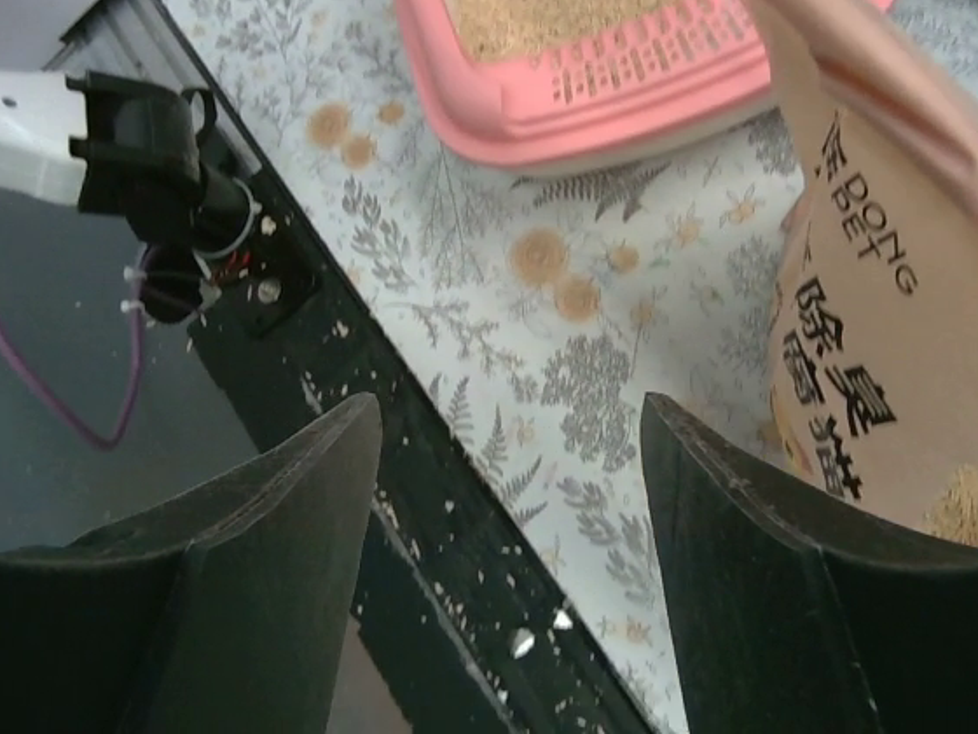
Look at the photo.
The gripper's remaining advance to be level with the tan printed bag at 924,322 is 2.2cm.
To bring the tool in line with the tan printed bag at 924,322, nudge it right.
